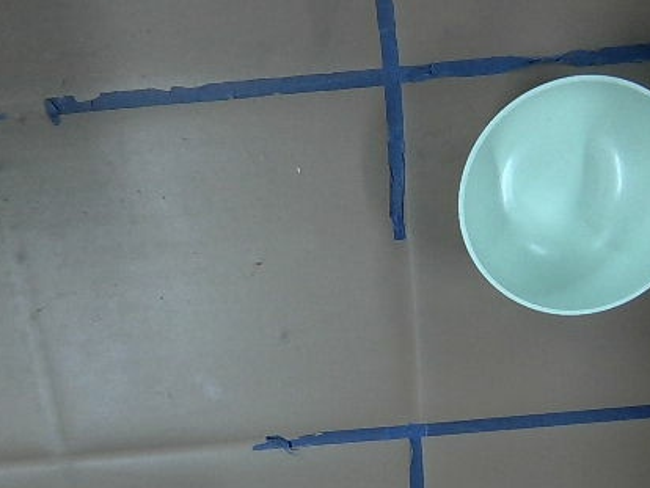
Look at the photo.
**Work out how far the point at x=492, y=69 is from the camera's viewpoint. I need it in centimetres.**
The z-distance from the camera to the point at x=492, y=69 is 43.1cm.

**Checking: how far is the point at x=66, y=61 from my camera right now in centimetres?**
The distance between the lens and the point at x=66, y=61 is 44.0cm.

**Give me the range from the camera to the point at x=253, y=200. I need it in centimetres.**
The distance from the camera to the point at x=253, y=200 is 45.8cm.

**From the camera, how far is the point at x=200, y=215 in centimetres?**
Relative to the camera, the point at x=200, y=215 sits at a depth of 46.2cm.

